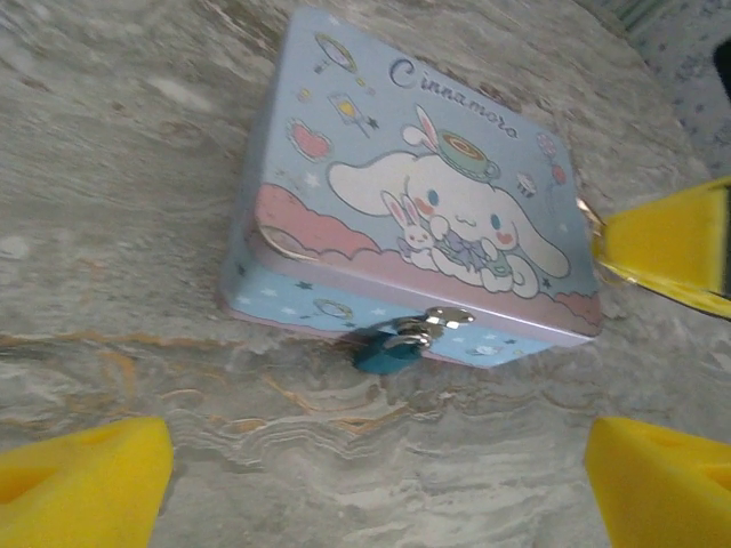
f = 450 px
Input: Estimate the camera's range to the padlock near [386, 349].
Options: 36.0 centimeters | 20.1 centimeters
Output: 20.1 centimeters
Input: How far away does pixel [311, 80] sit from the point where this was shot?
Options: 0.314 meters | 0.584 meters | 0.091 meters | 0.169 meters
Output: 0.169 meters
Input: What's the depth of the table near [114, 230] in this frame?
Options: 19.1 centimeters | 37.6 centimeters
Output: 19.1 centimeters
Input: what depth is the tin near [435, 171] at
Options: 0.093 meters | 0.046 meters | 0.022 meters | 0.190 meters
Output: 0.190 meters
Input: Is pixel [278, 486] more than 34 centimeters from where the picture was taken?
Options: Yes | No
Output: No
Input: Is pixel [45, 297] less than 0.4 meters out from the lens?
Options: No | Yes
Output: Yes
